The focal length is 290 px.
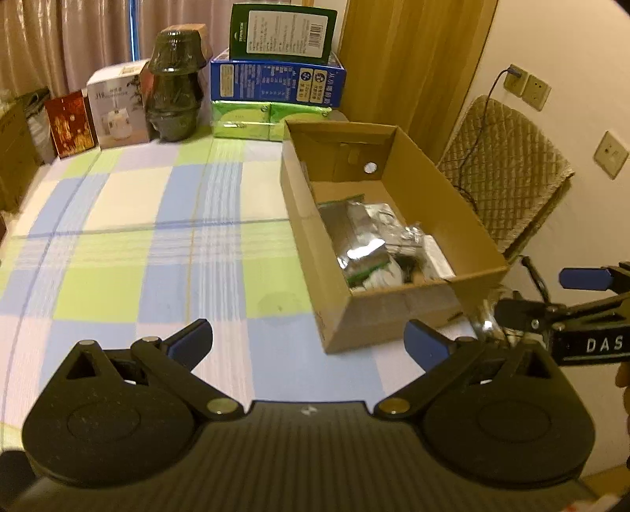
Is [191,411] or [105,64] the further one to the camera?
[105,64]

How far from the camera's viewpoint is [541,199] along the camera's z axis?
0.569 metres

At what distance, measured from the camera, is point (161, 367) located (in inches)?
2.85

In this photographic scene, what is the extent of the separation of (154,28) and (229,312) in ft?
5.017

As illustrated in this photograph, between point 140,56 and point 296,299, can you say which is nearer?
point 296,299

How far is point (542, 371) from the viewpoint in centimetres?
6.5

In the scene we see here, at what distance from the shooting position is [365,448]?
0.154 feet

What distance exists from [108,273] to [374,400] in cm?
40.1

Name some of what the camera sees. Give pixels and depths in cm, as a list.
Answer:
- dark wrapped jar (175, 86): 49.4 cm
- white carton (118, 106): 48.7 cm
- red box (71, 122): 45.9 cm
- open cardboard box (377, 311): 27.1 cm

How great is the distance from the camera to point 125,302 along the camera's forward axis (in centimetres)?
33.6

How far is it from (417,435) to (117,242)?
0.482 metres

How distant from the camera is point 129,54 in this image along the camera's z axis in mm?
1055

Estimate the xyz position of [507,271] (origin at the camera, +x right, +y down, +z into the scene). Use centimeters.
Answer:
(23.3, 2.4, 28.8)

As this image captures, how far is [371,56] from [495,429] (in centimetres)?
88.0

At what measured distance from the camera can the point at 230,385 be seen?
0.292 m

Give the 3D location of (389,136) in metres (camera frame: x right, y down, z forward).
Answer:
(0.147, -0.208, 0.497)

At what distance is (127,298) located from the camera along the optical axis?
0.340 metres

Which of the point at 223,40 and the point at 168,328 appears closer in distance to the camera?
the point at 168,328
